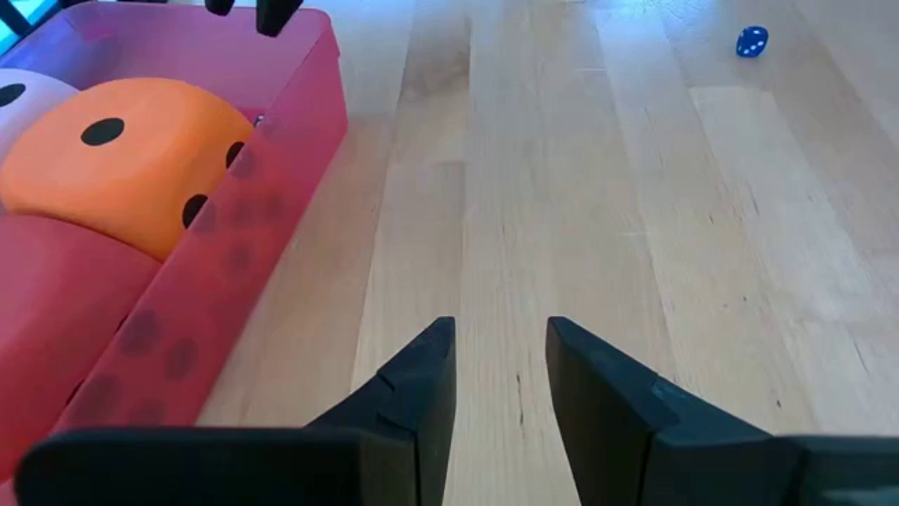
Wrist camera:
the orange die at (117, 163) offset above or below gripper aim (wrist camera): Up 0.031 metres.
sensor-to-orange die at (117, 163) distance: 0.170 metres.
